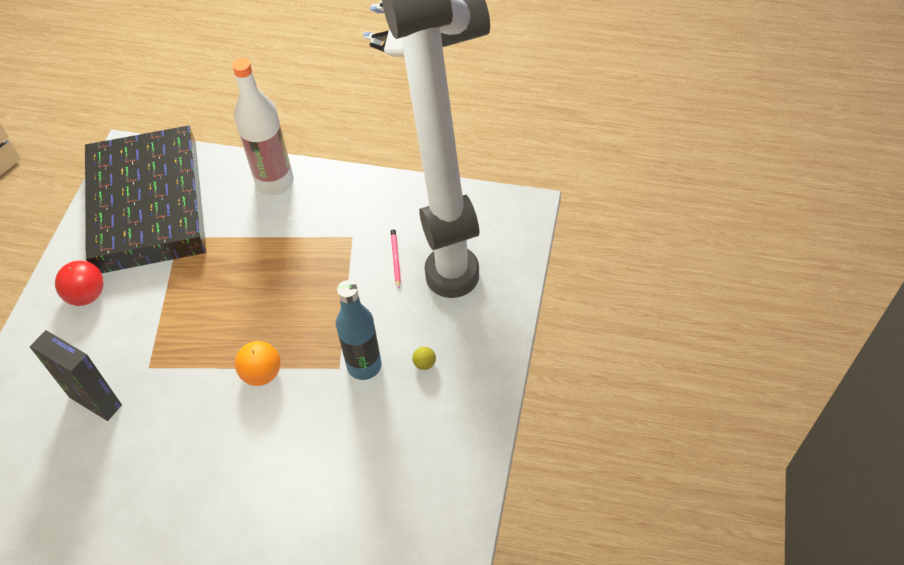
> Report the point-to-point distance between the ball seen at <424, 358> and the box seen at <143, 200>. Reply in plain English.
Between the ball seen at <424, 358> and the box seen at <143, 200>, the distance is 2.1 feet.
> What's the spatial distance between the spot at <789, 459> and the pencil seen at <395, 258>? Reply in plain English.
The straight-line distance between the spot at <789, 459> and the pencil seen at <395, 258> is 3.5 feet.
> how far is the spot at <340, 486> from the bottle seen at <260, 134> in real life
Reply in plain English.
The segment joining the bottle seen at <260, 134> and the spot at <340, 486> has a length of 2.1 feet.
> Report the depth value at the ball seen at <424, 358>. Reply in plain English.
The depth at the ball seen at <424, 358> is 5.2 feet.
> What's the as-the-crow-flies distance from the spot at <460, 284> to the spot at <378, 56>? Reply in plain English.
Between the spot at <460, 284> and the spot at <378, 56>, the distance is 5.0 feet.
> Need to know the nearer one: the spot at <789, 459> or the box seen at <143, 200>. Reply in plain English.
Of the spot at <789, 459> and the box seen at <143, 200>, the shallower in depth is the box seen at <143, 200>.
